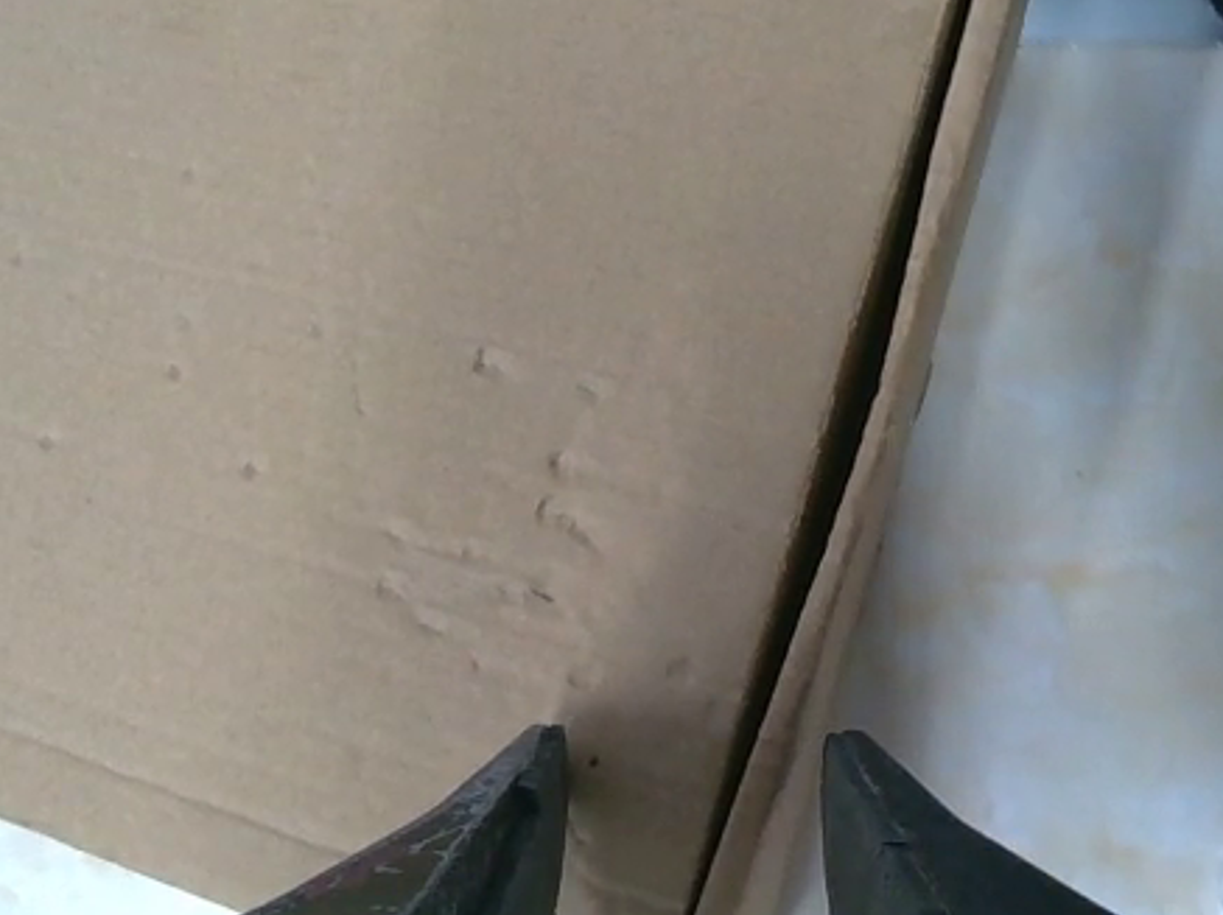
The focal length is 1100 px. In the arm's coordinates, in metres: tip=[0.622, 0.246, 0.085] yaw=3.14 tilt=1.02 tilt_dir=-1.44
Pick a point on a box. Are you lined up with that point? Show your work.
Box: pixel (370, 351)
Where the gripper would land if lowered straight down: (683, 762)
Offset right in the picture ≈ -0.048 m
Offset up in the picture ≈ 0.061 m
Picture right, in the arm's axes = (cos(yaw), sin(yaw)) = (cos(3.14), sin(3.14)) = (-1.000, 0.002)
Picture up, in the arm's axes = (-sin(yaw), cos(yaw)) = (-0.002, -1.000)
Move = offset right × picture right + offset up × picture up = -0.048 × (-1.000, 0.002) + 0.061 × (-0.002, -1.000) = (0.048, -0.061) m
New position = tip + move = (0.622, 0.246) + (0.048, -0.061) = (0.670, 0.185) m
Length of the move = √(0.048² + (-0.061)²) = 0.078 m
Lined up (within 0.02 m)? 0.078 ≥ 0.02, so no
